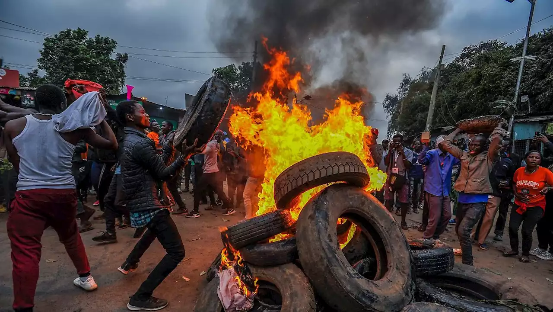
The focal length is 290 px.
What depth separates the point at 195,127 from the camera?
336 cm

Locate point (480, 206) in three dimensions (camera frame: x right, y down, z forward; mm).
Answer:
(3616, 888, 5113)

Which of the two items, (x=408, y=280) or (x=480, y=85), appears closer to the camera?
(x=408, y=280)

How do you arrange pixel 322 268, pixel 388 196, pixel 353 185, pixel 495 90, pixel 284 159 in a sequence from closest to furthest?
pixel 322 268, pixel 353 185, pixel 284 159, pixel 388 196, pixel 495 90

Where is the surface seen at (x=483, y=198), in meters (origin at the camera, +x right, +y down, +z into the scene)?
(3.68, 0.75, 5.14)

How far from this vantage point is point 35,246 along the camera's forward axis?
3057 mm

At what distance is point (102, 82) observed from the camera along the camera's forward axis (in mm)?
24438

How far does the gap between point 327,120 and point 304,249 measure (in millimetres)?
2617

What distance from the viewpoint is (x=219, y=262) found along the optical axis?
12.6ft

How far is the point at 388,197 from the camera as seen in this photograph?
331 inches

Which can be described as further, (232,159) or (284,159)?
(232,159)

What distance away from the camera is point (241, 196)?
938cm

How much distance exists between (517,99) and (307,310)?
2055 cm

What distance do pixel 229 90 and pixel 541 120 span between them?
16.4m

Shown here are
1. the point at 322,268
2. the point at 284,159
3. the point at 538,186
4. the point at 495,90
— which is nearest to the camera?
the point at 322,268

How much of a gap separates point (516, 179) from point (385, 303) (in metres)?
5.23

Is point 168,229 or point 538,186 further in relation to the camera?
point 538,186

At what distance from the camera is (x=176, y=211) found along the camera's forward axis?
826 centimetres

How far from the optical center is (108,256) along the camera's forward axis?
5016mm

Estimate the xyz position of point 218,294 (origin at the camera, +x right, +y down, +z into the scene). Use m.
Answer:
(-0.60, 1.44, 3.00)

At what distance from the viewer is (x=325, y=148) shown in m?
4.39

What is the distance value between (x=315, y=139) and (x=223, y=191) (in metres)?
4.49

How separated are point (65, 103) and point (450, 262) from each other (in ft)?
17.1
